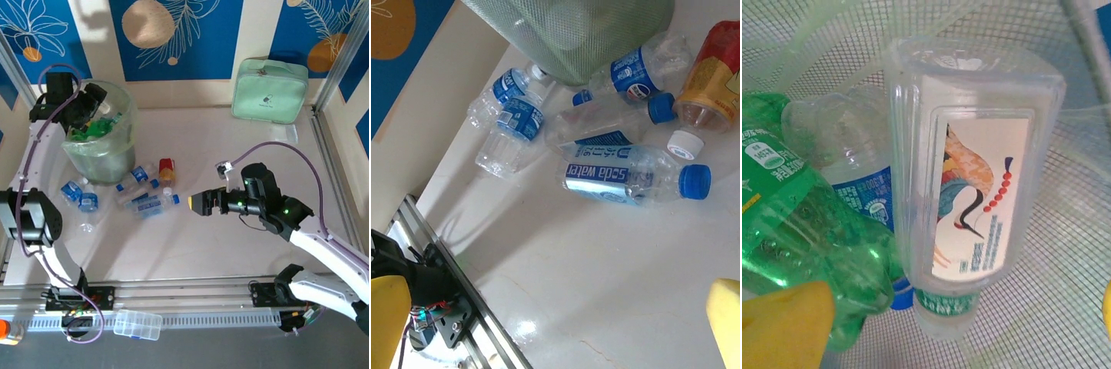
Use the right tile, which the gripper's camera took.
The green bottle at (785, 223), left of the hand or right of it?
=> left
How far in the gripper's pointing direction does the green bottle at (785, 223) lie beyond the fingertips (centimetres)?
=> approximately 3.6 centimeters
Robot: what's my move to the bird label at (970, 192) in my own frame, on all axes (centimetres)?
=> 0.1 centimeters to the right / 2.1 centimeters up / 2.9 centimeters forward
